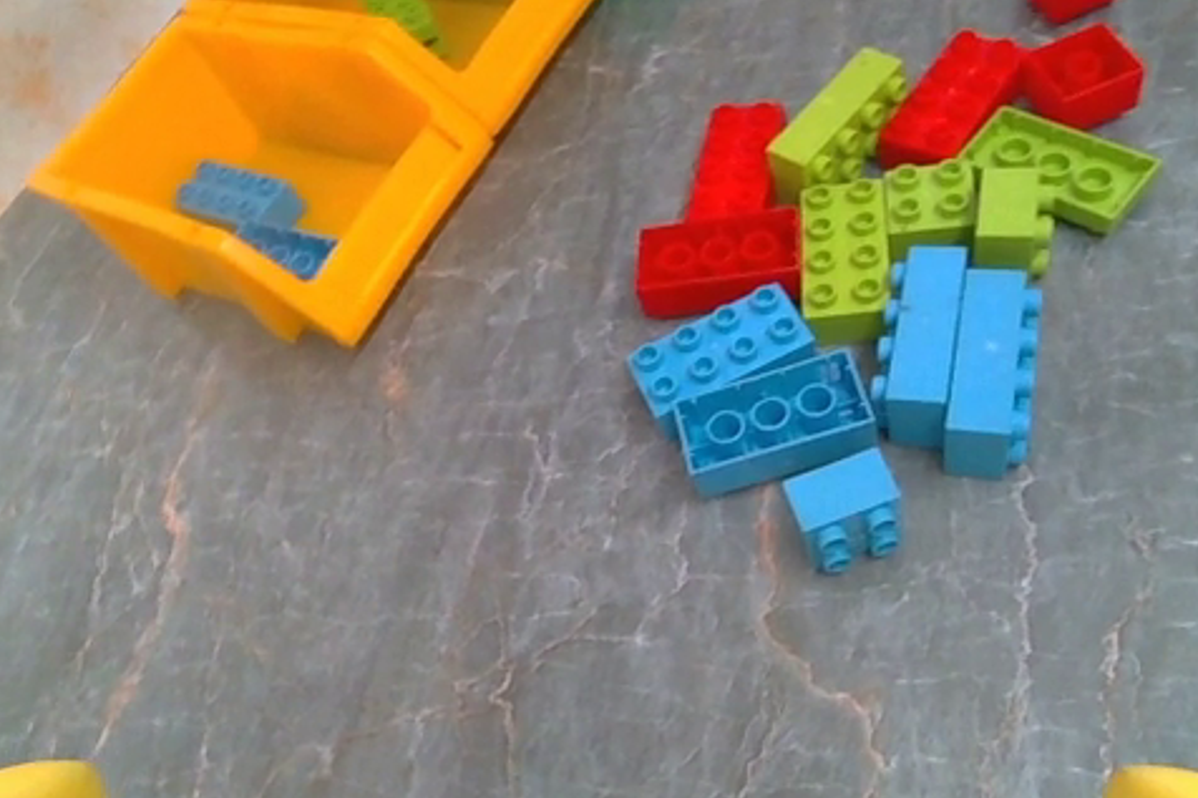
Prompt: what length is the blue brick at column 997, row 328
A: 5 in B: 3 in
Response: B

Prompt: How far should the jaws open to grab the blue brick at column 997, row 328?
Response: 1 in

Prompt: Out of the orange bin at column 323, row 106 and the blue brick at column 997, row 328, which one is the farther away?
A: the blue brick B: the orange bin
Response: B

